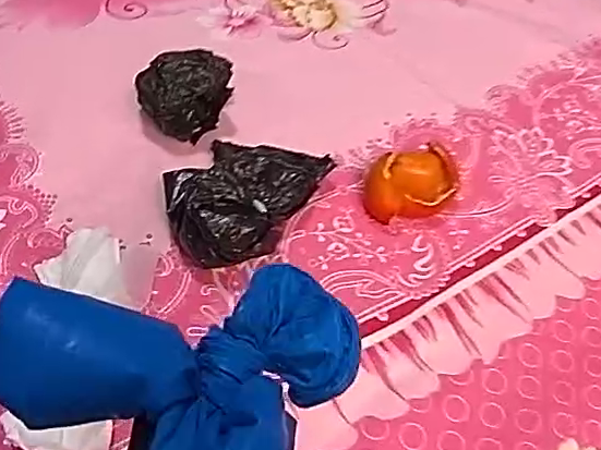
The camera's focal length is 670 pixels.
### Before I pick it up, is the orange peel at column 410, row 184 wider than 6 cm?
no

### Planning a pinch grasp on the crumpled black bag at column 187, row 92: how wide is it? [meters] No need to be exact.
approximately 0.06 m

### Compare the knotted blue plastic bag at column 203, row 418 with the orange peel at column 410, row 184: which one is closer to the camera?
the knotted blue plastic bag

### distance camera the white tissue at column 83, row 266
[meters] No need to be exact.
approximately 0.37 m

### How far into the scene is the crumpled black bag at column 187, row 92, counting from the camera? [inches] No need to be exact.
approximately 17 in

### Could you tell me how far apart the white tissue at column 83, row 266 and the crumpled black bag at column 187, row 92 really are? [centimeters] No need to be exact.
approximately 14 cm

